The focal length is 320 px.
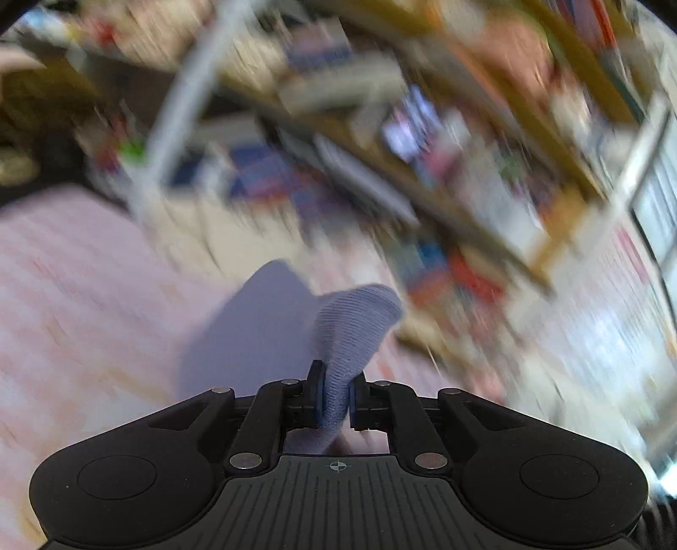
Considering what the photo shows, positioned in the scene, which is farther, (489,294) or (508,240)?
(489,294)

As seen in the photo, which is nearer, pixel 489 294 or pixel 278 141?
pixel 278 141

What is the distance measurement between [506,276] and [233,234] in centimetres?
64.4

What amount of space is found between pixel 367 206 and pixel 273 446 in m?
0.62

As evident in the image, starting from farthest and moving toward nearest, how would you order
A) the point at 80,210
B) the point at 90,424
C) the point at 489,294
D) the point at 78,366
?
the point at 489,294, the point at 80,210, the point at 78,366, the point at 90,424

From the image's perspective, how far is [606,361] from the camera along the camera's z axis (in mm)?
1158

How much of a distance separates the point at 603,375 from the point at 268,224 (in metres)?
1.72

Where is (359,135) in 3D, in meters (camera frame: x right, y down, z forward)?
(0.039, -0.301, 0.553)

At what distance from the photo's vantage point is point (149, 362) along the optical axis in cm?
30.0

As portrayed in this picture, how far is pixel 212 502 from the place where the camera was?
4.6 cm

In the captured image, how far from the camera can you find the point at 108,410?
0.728 feet

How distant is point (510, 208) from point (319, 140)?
1.324ft

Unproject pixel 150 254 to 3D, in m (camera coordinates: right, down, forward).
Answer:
(-0.317, -0.063, 0.463)

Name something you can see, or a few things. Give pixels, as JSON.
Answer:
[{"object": "garment", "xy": [351, 334]}]

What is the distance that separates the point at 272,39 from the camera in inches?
17.20

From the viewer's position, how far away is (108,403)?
227 millimetres

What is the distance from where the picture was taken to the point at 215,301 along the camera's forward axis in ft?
1.52

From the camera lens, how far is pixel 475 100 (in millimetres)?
526
